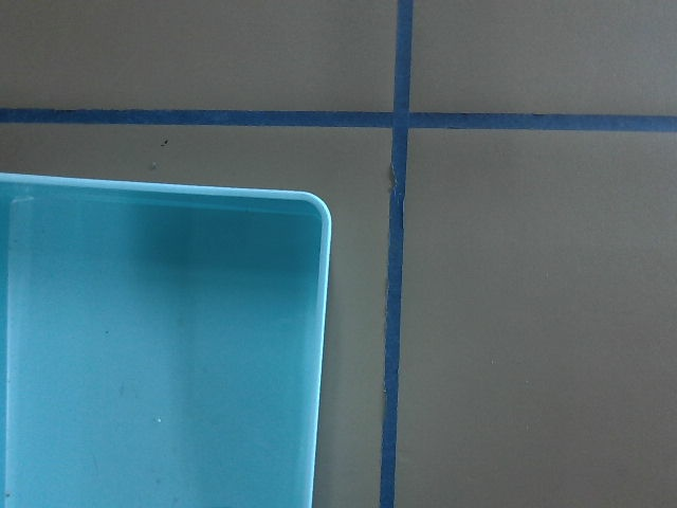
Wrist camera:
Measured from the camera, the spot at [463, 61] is 32.0 centimeters away.
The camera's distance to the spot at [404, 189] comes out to 32.8 centimeters.
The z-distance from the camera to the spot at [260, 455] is 34.4 centimeters.
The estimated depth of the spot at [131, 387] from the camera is 34.7 centimeters.
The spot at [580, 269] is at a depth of 32.5 centimeters.
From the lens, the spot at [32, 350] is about 34.9 centimeters away.
